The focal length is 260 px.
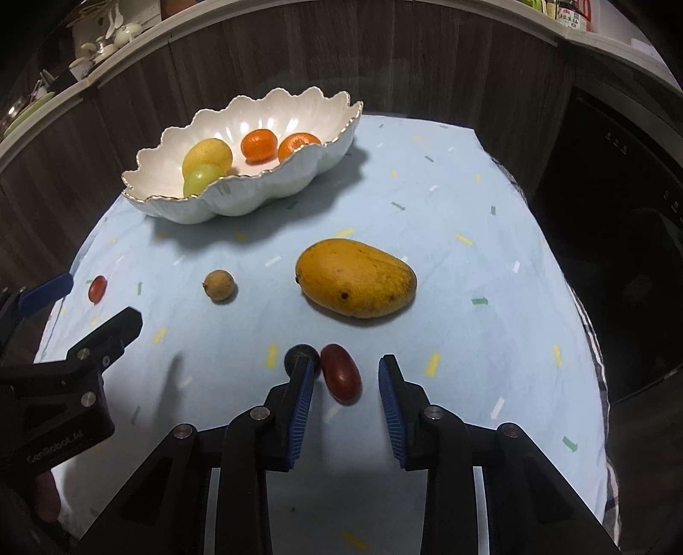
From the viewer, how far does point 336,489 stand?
0.108m

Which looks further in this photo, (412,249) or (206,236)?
(206,236)

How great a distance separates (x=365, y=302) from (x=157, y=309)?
16.6cm

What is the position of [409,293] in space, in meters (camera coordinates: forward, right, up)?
(0.155, 0.038, 0.000)

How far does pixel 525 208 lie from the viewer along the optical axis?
8.36 inches

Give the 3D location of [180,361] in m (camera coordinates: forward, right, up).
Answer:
(0.150, -0.112, -0.046)

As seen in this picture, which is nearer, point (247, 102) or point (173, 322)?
point (173, 322)

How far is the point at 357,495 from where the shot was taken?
0.105 m

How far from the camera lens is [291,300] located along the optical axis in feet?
0.576

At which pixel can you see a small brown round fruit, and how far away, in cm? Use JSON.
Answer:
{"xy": [219, 286], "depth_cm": 16.7}

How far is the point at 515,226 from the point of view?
0.202m

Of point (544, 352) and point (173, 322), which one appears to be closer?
point (544, 352)

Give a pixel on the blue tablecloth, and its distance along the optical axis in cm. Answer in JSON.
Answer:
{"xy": [448, 205], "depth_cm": 22.4}

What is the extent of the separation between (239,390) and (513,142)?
0.776 meters

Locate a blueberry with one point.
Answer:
(300, 351)

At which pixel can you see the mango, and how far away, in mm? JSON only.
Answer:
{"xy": [355, 277], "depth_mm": 146}

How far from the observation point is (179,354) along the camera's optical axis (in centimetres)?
15.3

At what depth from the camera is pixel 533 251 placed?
0.605 feet

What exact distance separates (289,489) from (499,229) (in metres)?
0.249

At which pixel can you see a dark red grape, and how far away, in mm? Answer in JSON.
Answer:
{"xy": [340, 372], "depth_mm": 132}

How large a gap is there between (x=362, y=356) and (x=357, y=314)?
2.5cm

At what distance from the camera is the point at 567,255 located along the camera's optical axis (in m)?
0.467
